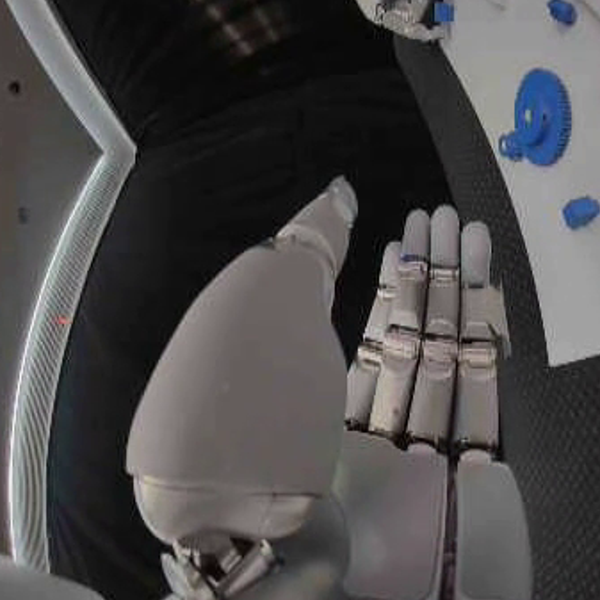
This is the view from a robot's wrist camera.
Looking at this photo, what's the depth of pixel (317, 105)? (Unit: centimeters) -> about 110.5 cm
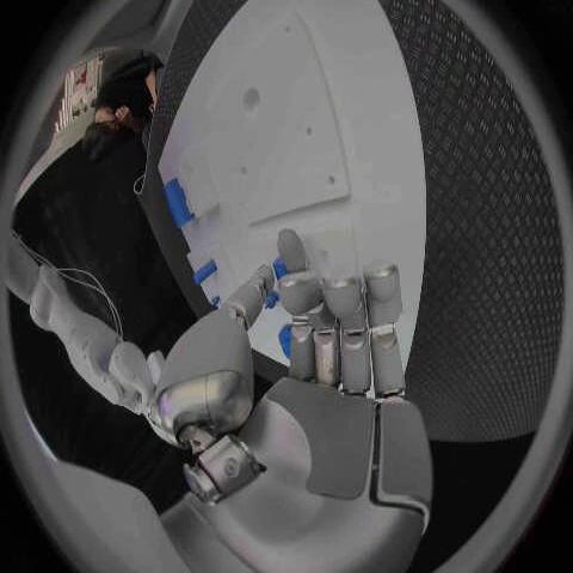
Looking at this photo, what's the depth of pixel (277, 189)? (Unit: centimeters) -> about 12.4 cm
